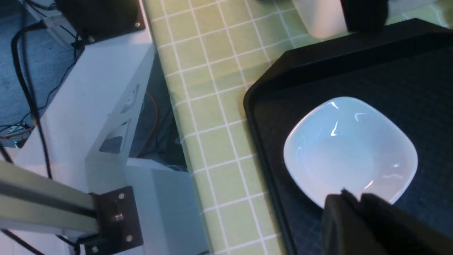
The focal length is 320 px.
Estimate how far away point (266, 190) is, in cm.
37.9
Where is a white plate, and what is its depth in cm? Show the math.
Pixel: (349, 151)
Opposite edges: (303, 118), (396, 200)
Apparent size = √((396 − 303)² + (200 − 118)²) = 124 px
True size ≈ 13.2 cm
Distance = focal length × true size / apparent size = 320 × 13.2 / 124 = 34.1 cm
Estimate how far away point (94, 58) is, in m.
0.479
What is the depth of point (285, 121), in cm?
40.3
